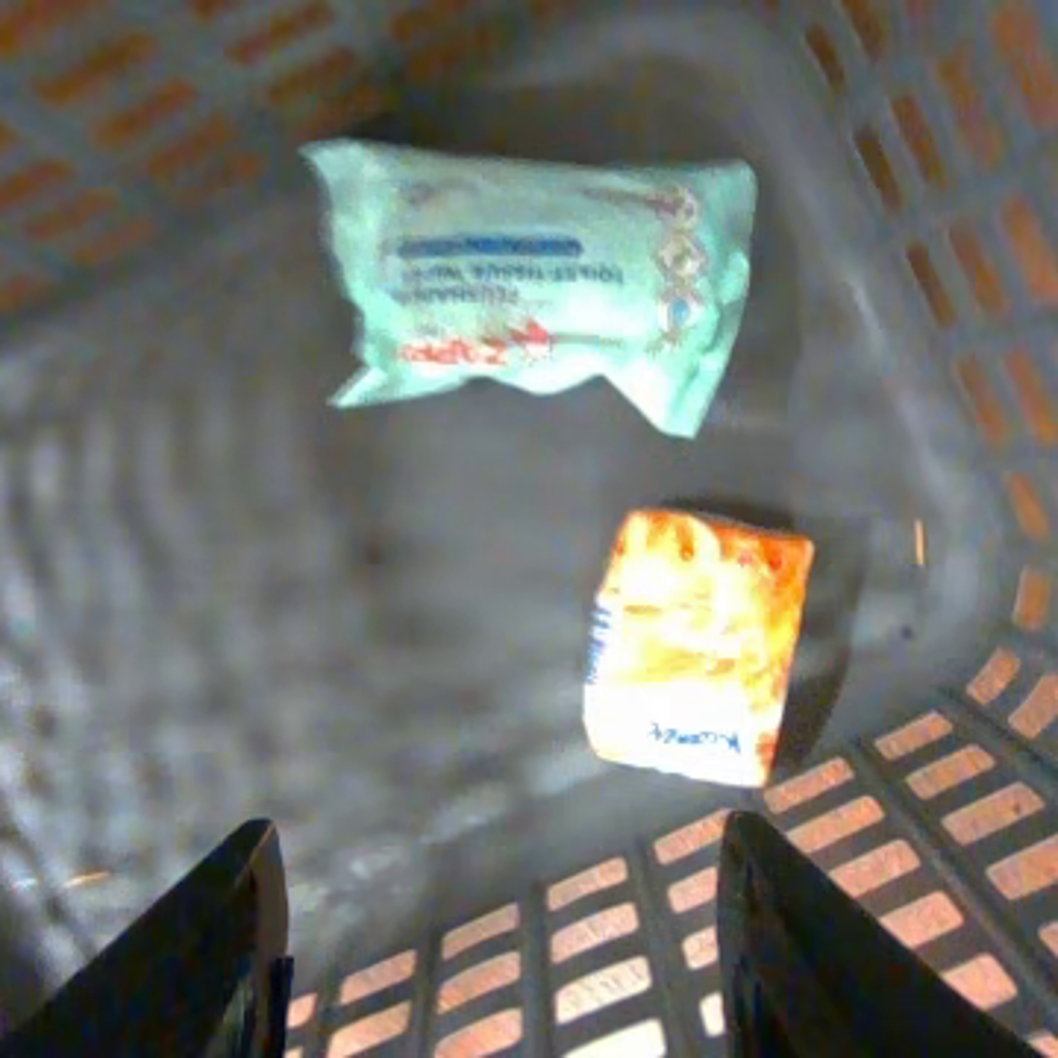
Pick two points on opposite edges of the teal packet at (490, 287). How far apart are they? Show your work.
Physical span ≈ 11.4 cm
Edges: (341, 279), (743, 301)
Apparent span = sqrt((743 - 341)^2 + (301 - 279)^2) = 403 px
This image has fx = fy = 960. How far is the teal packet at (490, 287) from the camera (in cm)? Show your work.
Distance = focal length * physical span / apparent span = 960 * 11.4 / 403 = 27.2 cm
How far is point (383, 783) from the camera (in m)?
0.31
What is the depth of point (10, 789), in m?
0.32
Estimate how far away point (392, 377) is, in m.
0.28
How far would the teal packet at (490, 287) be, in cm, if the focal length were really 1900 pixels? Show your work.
Distance = focal length * physical span / apparent span = 1900 * 11.4 / 403 = 53.7 cm
